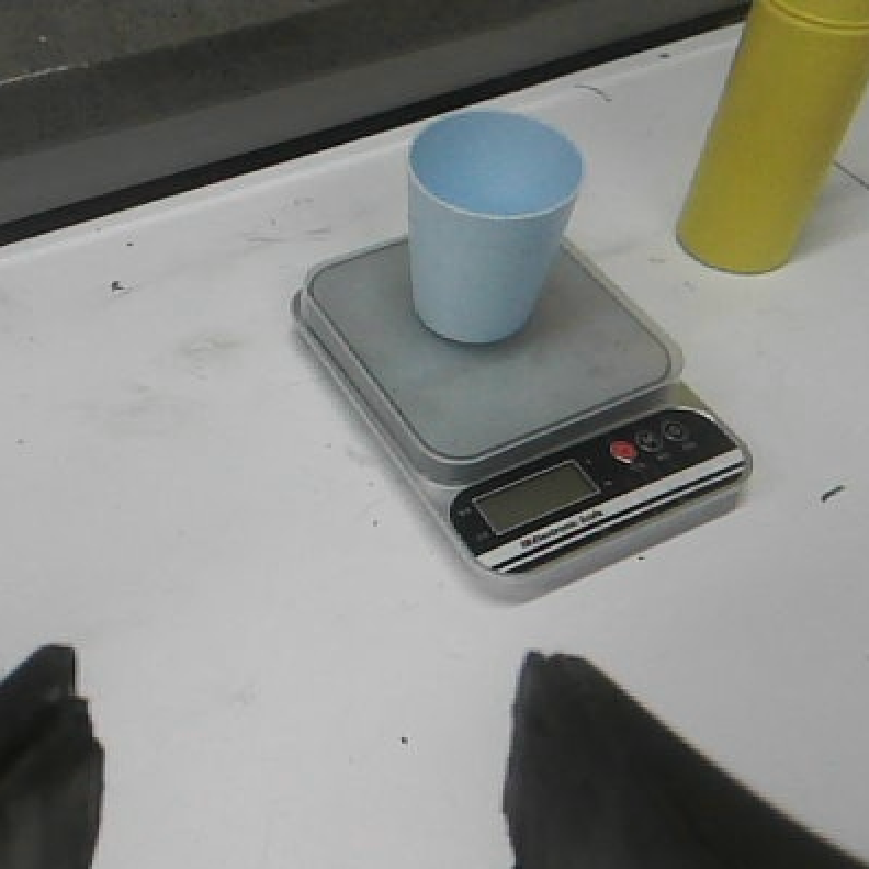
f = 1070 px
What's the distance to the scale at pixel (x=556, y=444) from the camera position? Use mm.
It's roughly 482 millimetres from the lens.
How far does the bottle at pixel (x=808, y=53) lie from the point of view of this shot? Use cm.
49.7 centimetres or so.
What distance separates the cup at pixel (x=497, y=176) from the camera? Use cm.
49.3 centimetres.
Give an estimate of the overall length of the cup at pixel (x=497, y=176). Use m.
I make the cup at pixel (x=497, y=176) about 0.101 metres.
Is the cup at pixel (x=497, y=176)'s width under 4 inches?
Yes.
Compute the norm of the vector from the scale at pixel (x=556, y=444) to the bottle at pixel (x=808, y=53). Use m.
It's about 0.215 metres.
